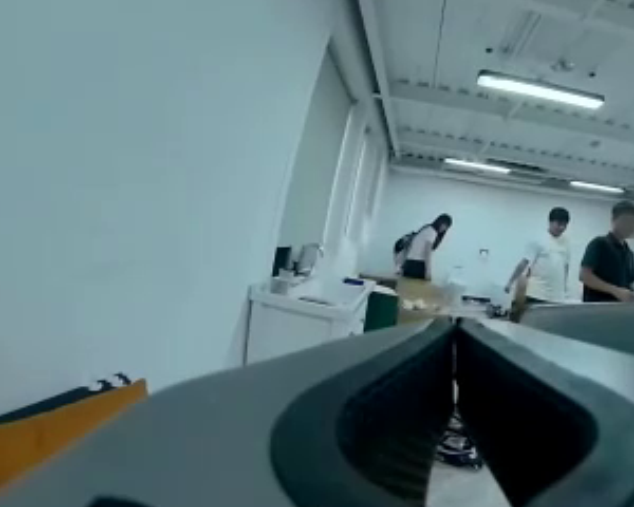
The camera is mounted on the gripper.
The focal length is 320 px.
further back: point (432,307) or point (415,47): point (432,307)
closer: point (478,64) or point (345,174): point (478,64)
camera depth of point (474,41): 6.8 feet
distance from point (345,174) to point (474,41): 6.5 feet
point (438,41) depth from viewpoint: 7.4 feet
measured depth of point (529,26): 5.3 feet
